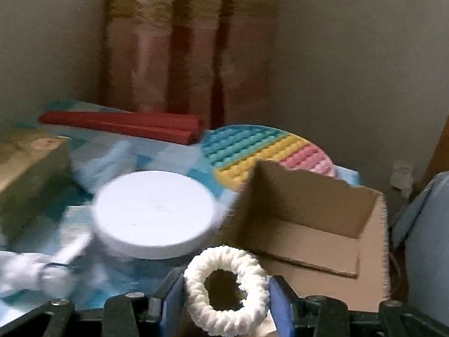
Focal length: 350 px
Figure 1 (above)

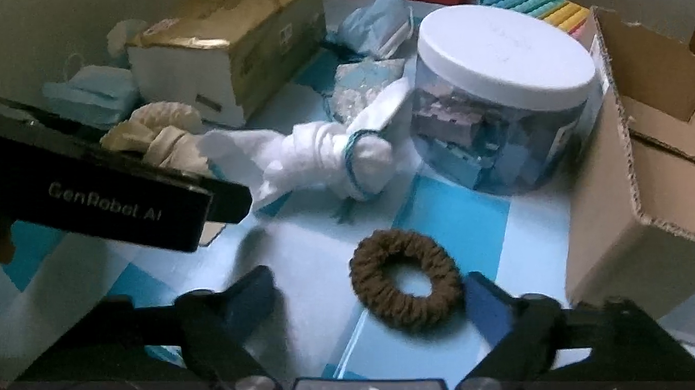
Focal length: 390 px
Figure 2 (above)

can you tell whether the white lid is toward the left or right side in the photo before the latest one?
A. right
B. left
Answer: B. left
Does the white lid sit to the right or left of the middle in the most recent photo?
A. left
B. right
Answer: B. right
